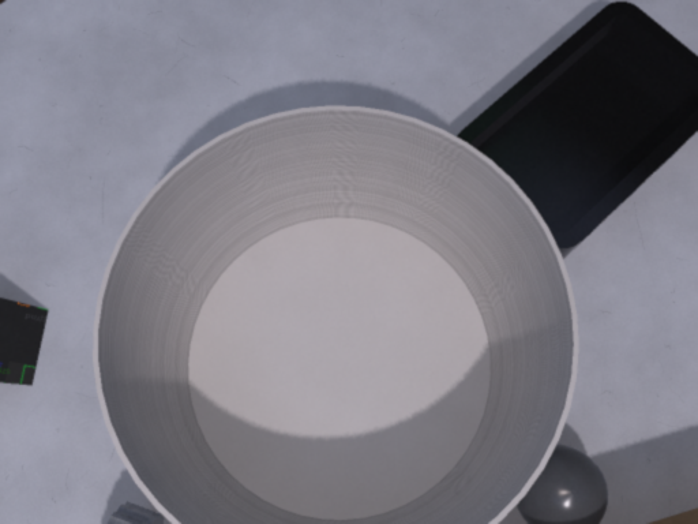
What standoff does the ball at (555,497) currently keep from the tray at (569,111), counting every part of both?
9.7 centimetres.
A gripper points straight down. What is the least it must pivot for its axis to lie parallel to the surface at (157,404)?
11°.
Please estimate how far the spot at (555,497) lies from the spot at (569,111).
21.5 centimetres.
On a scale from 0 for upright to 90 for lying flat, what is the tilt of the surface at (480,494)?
8°.
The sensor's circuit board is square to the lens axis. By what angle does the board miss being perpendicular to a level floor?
73°.
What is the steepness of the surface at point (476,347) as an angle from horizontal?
0°.
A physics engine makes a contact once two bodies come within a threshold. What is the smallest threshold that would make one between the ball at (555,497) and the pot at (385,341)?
1.5 centimetres.
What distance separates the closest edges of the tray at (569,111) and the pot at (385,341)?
2.9 centimetres.
